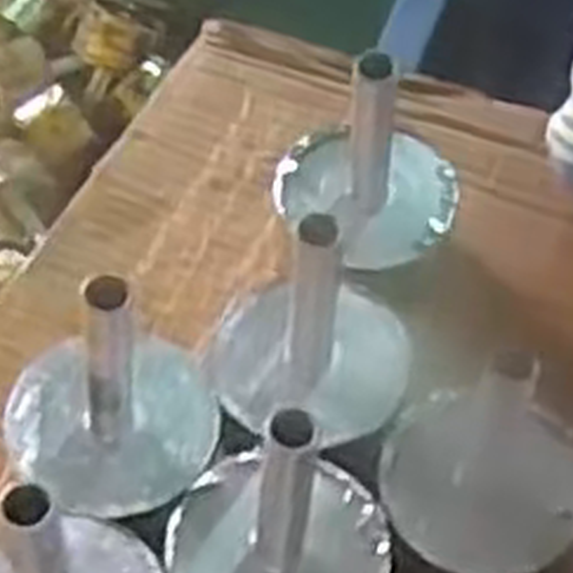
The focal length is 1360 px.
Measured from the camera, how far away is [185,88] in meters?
0.538

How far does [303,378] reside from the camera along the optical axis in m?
0.422

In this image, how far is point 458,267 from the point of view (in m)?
0.491

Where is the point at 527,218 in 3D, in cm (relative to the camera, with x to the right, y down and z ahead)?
(9.0, -2.5, 50.5)

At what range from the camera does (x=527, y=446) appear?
410 mm

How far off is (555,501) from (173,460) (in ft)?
0.367

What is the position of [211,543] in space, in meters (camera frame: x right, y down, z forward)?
(-0.021, 0.071, 0.391)

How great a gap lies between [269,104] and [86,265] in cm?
10.5

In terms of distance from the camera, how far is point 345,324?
427 mm

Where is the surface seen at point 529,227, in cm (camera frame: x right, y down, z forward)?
(9.1, -2.2, 50.4)

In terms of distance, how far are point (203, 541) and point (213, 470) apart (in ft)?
0.076

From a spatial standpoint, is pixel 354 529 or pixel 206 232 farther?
pixel 206 232

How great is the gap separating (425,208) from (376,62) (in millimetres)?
67

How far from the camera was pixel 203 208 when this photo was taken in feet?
1.676

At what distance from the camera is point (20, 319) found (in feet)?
1.562

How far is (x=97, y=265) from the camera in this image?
48.8cm

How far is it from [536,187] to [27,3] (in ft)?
2.224

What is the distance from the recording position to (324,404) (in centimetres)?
41.8

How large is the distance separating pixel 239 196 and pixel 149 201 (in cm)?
3.4
